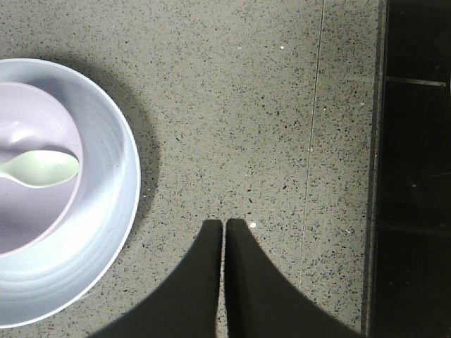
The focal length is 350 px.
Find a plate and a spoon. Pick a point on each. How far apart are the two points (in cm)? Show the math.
Plate: pixel (46, 276), depth ~ 29.4 cm
Spoon: pixel (36, 169), depth ~ 30.7 cm
Offset in the image plane ~ 9.1 cm
Depth offset = 30.7 - 29.4 = 1.3 cm
Straight-line distance = sqrt(offset in the image plane**2 + depth offset**2) = sqrt(9.1**2 + 1.3**2) = 9.2 cm
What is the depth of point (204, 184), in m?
0.315
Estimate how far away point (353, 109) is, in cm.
32.3
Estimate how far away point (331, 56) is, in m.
0.334
